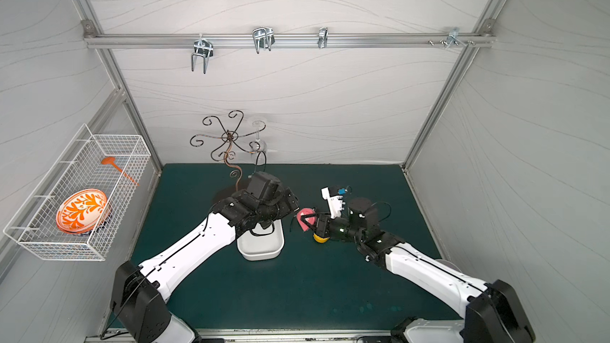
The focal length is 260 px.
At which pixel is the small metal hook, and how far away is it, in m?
(322, 38), 0.800 m
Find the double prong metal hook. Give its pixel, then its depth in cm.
(203, 47), 79.3 cm
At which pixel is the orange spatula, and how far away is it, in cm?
(109, 160), 79.4 cm
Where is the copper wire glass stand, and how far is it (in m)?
(231, 138), 0.882 m
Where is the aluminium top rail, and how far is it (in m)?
(191, 40), 0.795 m
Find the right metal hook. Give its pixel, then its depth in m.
(454, 31), 0.780 m
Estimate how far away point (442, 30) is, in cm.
83.9
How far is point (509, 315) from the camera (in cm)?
43.1
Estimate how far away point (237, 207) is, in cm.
57.5
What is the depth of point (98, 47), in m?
0.81
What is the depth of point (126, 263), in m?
0.44
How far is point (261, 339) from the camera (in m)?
0.78
